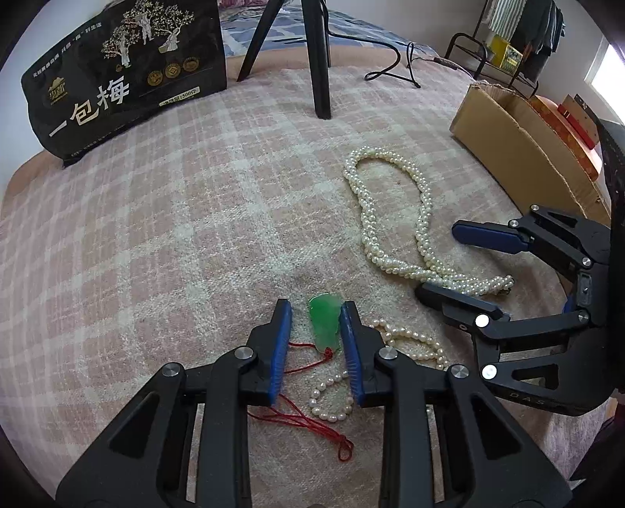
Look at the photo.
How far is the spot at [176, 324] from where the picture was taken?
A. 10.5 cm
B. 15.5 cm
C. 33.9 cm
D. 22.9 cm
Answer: A
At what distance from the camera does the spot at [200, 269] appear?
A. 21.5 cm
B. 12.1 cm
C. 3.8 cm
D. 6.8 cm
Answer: B
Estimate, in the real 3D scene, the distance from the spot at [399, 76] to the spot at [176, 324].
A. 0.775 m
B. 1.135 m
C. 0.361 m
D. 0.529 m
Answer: C
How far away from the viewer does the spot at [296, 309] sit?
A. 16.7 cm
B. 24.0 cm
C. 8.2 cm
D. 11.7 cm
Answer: D
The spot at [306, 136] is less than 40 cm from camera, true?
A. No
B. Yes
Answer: B
